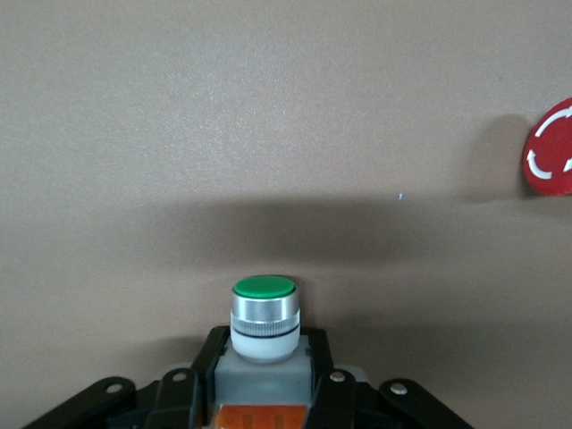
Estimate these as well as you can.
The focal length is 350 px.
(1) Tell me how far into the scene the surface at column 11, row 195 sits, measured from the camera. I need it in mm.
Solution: The camera's distance to the surface at column 11, row 195 comes out to 148 millimetres.
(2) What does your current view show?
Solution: It shows a silver and white button with a green top at the black gripper, in front of a beige surface, and a red knob with white arrows partly cut off at the right edge.
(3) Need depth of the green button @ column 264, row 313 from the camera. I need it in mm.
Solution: Looking through the camera, the green button @ column 264, row 313 is about 132 millimetres away.
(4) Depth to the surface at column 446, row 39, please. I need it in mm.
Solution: From where the picture was taken, the surface at column 446, row 39 is about 146 millimetres away.
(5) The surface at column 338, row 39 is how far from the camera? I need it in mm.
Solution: Judging by eye, the surface at column 338, row 39 is 144 millimetres from the camera.
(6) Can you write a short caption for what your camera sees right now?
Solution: A robot gripper holds a green-topped push button above a plain beige surface, with a red knob off to the right.
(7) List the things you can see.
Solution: Green-topped button, red knob with white arrows, black gripper, orange part, beige surface
